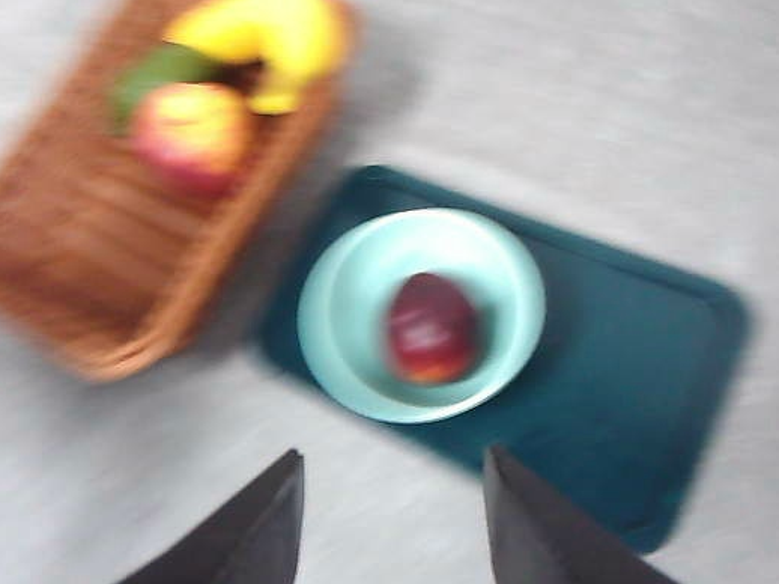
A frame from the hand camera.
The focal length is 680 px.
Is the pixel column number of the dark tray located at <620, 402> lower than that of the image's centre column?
no
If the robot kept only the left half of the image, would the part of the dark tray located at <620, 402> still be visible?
no
